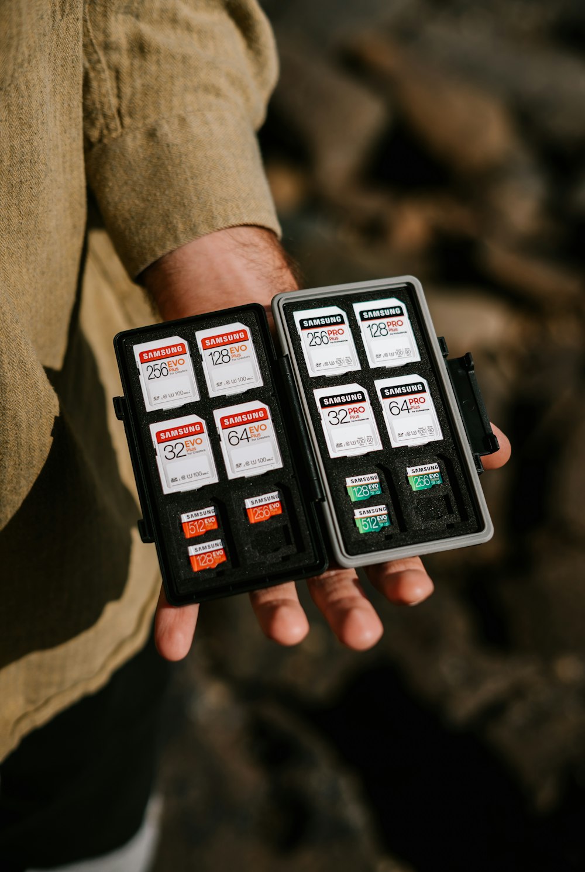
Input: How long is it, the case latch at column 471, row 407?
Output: 6.2 centimetres
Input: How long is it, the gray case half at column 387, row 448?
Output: 12.3 centimetres
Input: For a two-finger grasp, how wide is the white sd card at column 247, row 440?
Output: 2.4 centimetres
